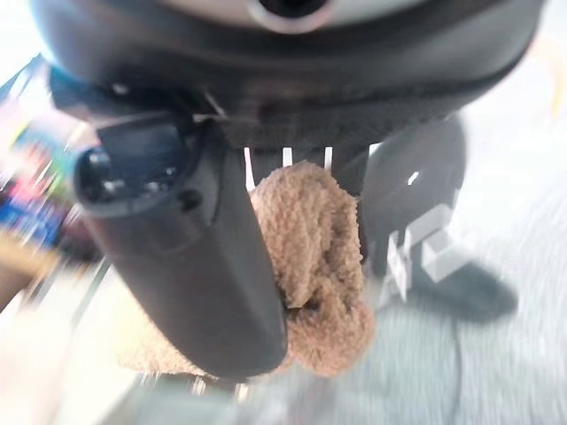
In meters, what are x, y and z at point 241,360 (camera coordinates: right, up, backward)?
(-0.011, -0.035, -0.067)

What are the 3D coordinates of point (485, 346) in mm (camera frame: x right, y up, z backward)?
(100, -62, -134)

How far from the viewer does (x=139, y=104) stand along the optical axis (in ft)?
0.151

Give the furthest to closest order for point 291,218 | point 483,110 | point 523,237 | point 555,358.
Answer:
point 483,110 > point 523,237 > point 555,358 > point 291,218

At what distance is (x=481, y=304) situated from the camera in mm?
147

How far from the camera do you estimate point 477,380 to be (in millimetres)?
129

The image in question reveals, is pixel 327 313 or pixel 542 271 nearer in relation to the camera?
pixel 327 313

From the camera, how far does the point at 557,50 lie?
0.566ft

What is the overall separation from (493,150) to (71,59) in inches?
8.62

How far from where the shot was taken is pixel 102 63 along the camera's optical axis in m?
0.041

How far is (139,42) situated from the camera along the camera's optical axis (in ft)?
0.125

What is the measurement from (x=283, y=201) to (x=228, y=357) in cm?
4.1

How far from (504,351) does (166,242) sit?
0.528ft

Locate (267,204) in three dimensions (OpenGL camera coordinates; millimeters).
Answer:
(-4, 5, -73)

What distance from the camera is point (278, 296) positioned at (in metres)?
0.070

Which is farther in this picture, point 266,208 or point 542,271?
point 542,271

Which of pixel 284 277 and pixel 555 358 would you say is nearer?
pixel 284 277

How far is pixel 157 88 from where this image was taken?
0.148 feet

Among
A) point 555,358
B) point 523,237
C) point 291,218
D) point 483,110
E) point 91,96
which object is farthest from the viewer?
point 483,110

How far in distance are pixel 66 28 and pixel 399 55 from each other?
50 millimetres

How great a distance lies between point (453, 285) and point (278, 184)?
0.146m

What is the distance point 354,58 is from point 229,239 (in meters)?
0.037

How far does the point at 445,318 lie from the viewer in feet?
0.506
